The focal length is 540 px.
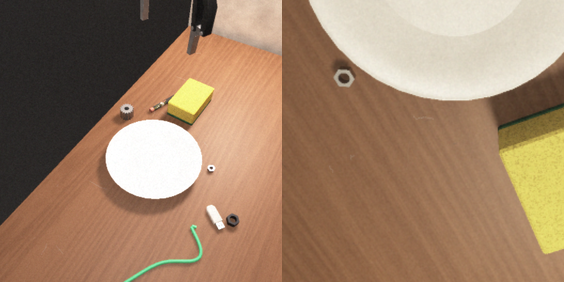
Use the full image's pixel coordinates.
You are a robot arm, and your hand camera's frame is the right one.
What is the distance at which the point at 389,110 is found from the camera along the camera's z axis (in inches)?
16.05

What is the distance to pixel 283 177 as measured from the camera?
1.463ft

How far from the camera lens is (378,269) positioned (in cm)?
48.5

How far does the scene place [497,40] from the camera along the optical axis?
0.36 metres

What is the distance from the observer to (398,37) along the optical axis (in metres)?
0.37

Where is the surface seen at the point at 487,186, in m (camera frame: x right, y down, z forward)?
(0.052, 0.036, 0.433)

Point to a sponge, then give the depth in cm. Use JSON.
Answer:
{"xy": [559, 176], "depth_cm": 37.7}

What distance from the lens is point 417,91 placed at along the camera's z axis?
1.224 ft

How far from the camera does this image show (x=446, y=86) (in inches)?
14.67

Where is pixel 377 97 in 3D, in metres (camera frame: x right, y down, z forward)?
(-0.033, -0.032, 0.403)

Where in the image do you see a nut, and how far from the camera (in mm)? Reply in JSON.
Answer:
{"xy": [341, 79], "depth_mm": 396}

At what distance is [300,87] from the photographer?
40.6 centimetres

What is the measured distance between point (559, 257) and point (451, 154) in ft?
0.45
